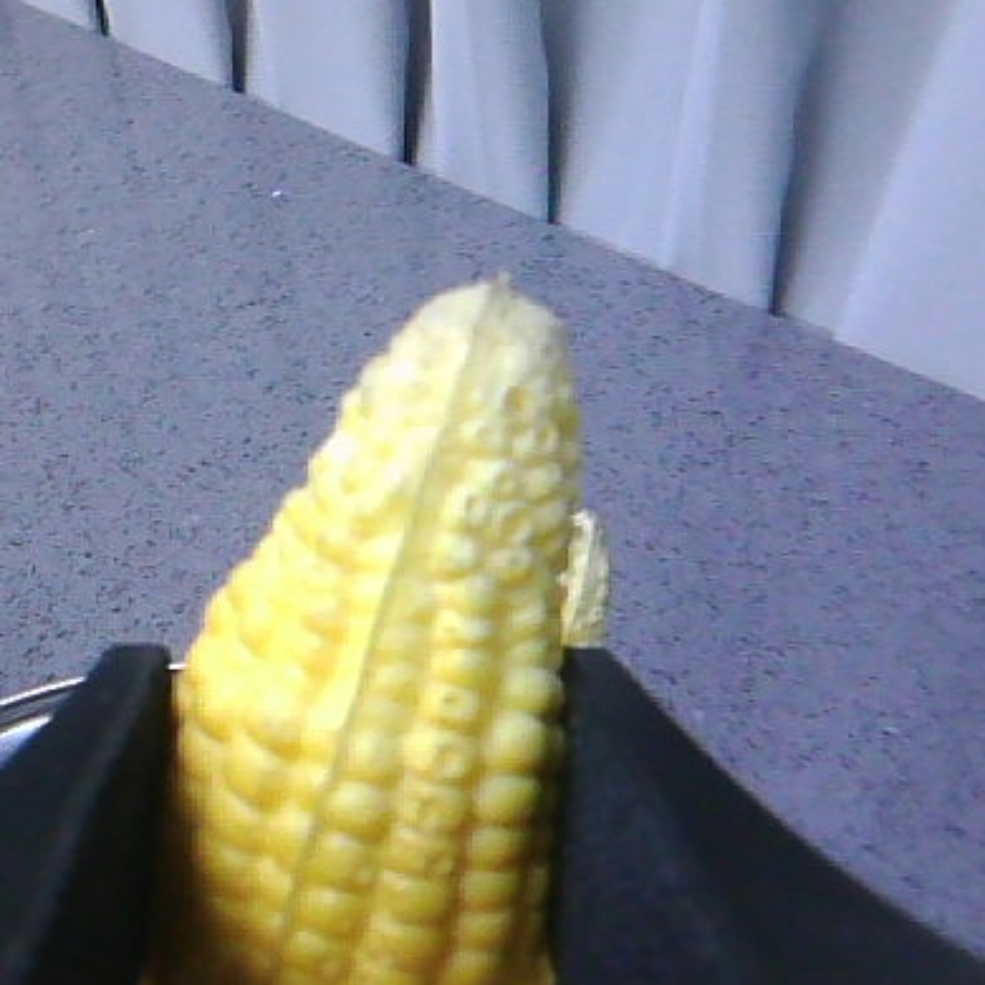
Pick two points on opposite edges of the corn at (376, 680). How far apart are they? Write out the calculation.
Actual span: about 3.4 cm
Edge pixels: (184, 669), (563, 691)
Apparent span = sqrt((563 - 184)^2 + (691 - 669)^2) = 380 px
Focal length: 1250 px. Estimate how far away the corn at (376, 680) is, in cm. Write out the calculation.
Distance from the camera = focal length * actual span / apparent span = 1250 * 3.4 / 380 = 11.2 cm
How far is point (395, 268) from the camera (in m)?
0.61
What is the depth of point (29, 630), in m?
0.48
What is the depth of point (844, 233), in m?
0.51
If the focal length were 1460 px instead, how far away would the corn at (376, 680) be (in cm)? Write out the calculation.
Distance from the camera = focal length * actual span / apparent span = 1460 * 3.4 / 380 = 13.1 cm
